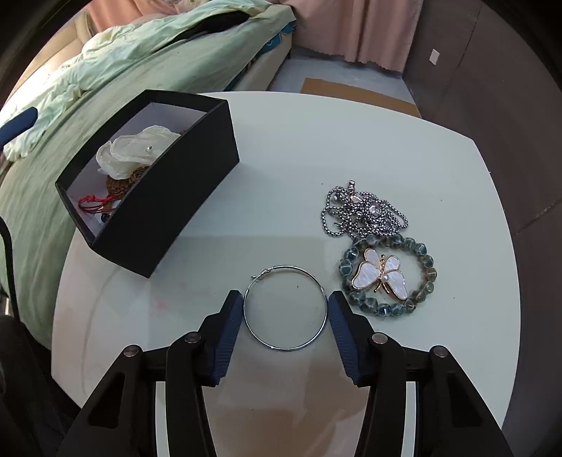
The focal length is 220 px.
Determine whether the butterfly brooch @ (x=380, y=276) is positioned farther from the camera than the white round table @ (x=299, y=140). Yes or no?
No.
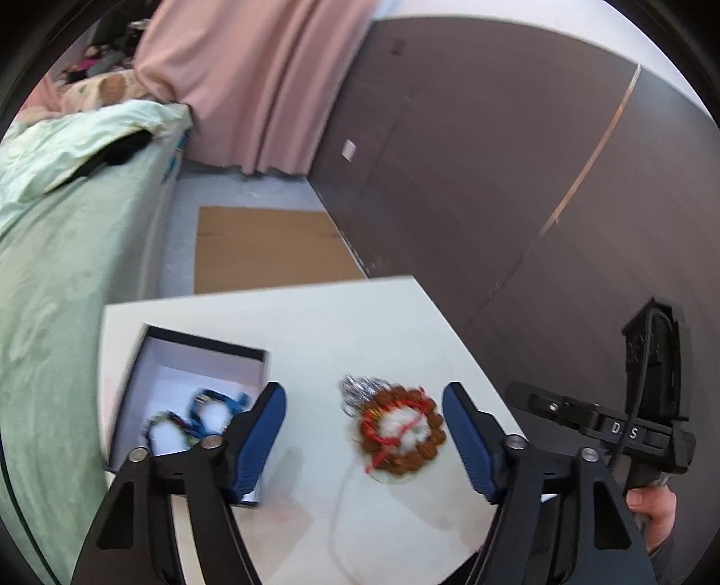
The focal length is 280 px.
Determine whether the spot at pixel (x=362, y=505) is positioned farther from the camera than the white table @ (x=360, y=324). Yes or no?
No.
